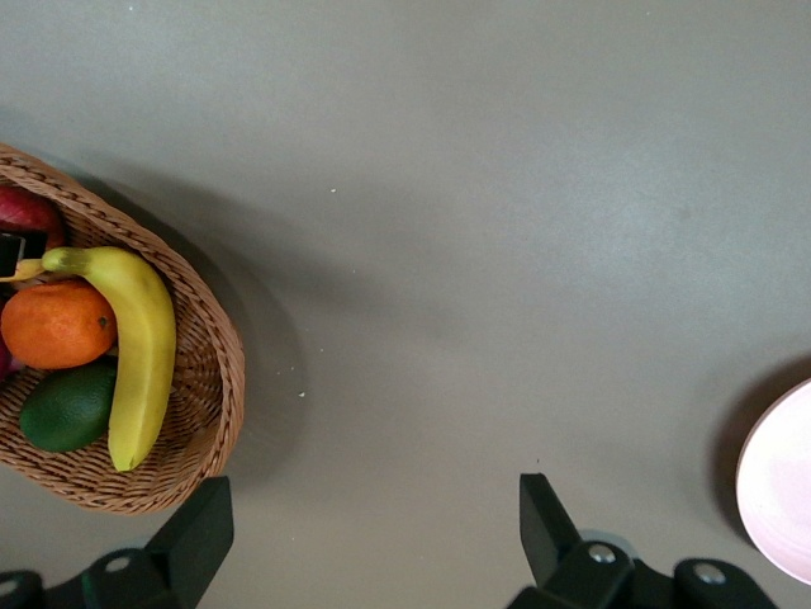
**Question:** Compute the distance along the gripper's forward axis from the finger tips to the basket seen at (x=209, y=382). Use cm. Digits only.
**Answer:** 26.2

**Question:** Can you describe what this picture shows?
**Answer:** A woven basket of fruit sits on the left of a plain grey surface, with part of a pale pink round object at the right edge and black gripper parts along the bottom.

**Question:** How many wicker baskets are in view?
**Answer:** Just one.

